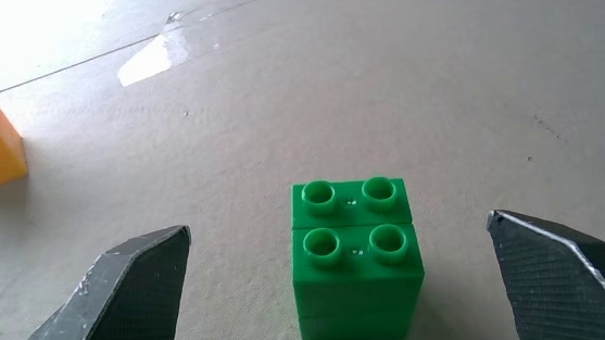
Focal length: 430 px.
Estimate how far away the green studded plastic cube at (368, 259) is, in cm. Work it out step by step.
Actual size ≈ 3.2 cm
Endpoints: (292, 264), (420, 256)
Size in pixels = √((420 - 292)² + (264 - 256)²) = 128 px
Depth = focal length × actual size / size in pixels = 430 × 3.2 / 128 = 10.8 cm
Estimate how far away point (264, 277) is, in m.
0.149
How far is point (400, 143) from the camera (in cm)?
18.2
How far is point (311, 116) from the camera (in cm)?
20.1
